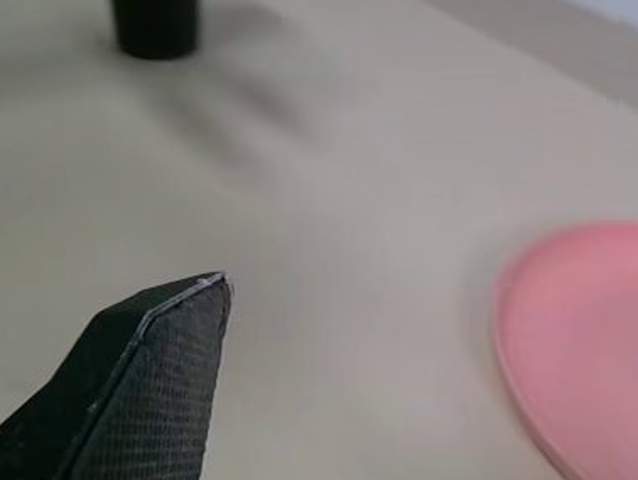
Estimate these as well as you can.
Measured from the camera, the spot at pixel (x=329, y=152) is 42 cm away.
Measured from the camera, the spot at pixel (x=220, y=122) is 44 cm away.
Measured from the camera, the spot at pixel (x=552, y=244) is 33 cm away.
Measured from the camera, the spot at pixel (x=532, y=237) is 36 cm away.
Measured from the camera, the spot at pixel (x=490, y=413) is 26 cm away.
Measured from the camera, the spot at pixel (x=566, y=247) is 33 cm away.
